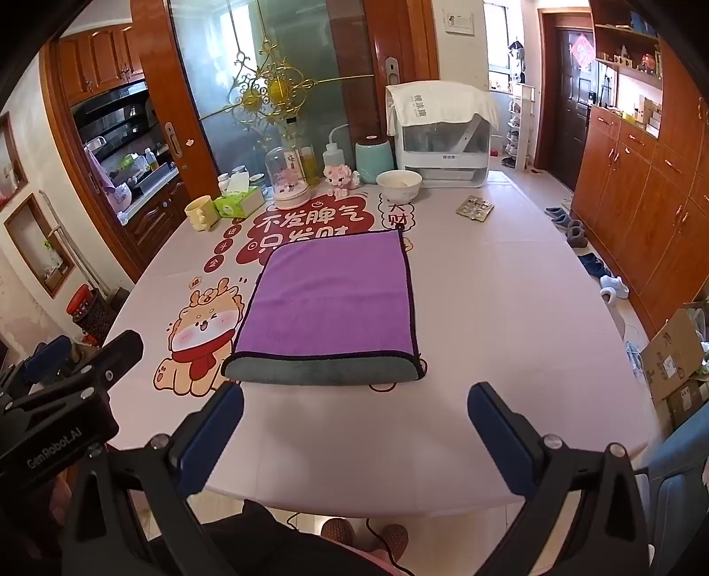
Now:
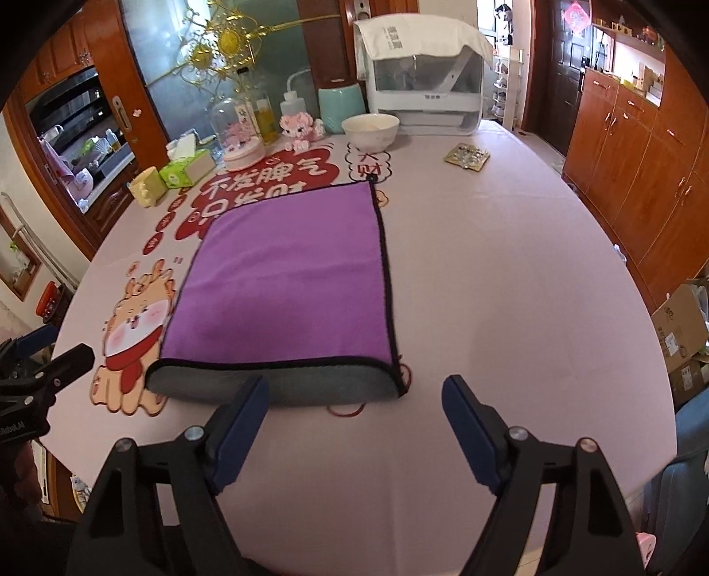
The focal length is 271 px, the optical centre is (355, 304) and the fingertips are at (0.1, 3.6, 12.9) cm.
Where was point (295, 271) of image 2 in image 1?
[346, 295]
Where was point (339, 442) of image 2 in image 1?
[378, 408]
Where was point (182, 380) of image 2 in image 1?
[258, 367]
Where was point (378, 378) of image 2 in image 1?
[406, 365]
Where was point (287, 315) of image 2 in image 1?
[341, 324]
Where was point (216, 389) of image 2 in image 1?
[288, 374]
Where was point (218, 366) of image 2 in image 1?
[289, 357]
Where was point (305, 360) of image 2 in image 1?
[356, 353]
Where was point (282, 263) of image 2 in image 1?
[335, 289]
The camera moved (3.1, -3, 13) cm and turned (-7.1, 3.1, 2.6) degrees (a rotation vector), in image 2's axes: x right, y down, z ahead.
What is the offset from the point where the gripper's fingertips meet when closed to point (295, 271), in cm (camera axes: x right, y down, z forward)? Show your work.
In image 1: (346, 295)
Lens distortion: small
With the camera's turn undone = (346, 295) rotated by (7.1, -3.1, -2.6) degrees = (330, 262)
Disparity in x = 330 - 295 = 35 px
Pixels from centre = 330 - 355 = -25 px
Depth = (focal length * move right - pixels from centre * move ahead) / disparity = (271 * 3.1 - (-25) * 13) / 35 = (840.1 - (-325)) / 35 = 1165.1 / 35 = 33.3 cm
Right of the camera ≈ -7.5 cm
Down from the camera ≈ -4.1 cm
Offset = (right, down, depth) - fingertips = (-7.5, -4.1, 33.3) - (0.1, 3.6, 12.9) = (-7.6, -7.7, 20.4) cm
Between the fingers? no
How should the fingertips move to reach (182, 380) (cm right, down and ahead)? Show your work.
In image 1: (258, 367)
Lens distortion: too large to triangulate
Depth ≈ 24.6 cm
Right of the camera ≈ -19.1 cm
Down from the camera ≈ 8.4 cm
Offset = (right, down, depth) - fingertips = (-19.1, 8.4, 24.6) - (0.1, 3.6, 12.9) = (-19.2, 4.8, 11.7) cm
Between the fingers? no
